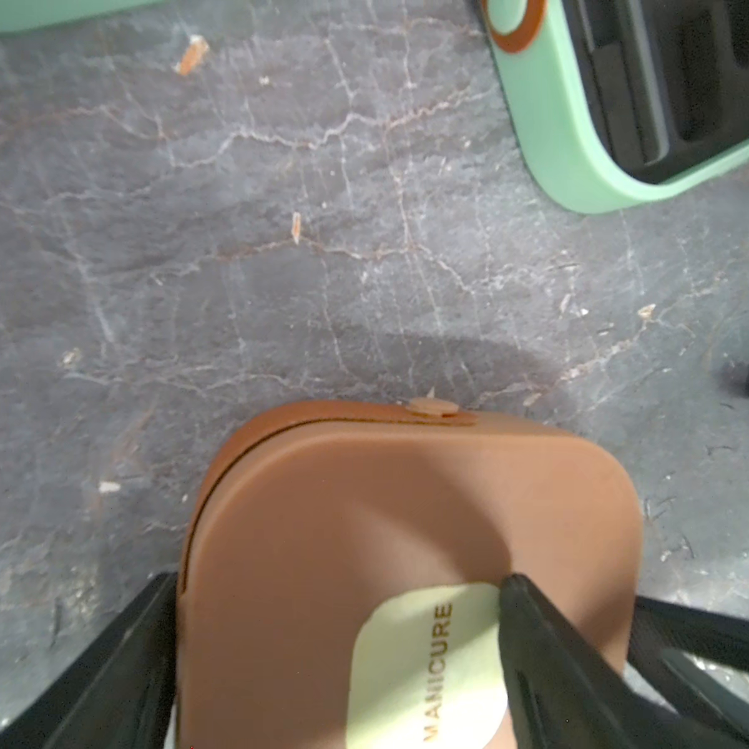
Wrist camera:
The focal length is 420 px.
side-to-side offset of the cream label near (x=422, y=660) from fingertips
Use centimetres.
right 1.8 cm
